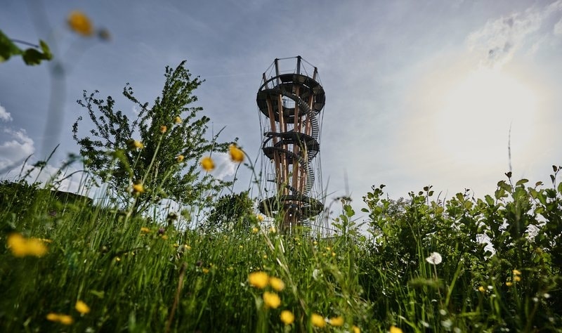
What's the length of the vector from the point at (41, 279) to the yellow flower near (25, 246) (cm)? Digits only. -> 7.7
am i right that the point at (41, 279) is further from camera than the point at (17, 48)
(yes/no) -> yes
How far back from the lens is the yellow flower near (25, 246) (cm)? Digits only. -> 20.2
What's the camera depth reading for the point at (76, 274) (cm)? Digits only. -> 28.1
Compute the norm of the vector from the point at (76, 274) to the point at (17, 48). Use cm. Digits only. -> 18.2
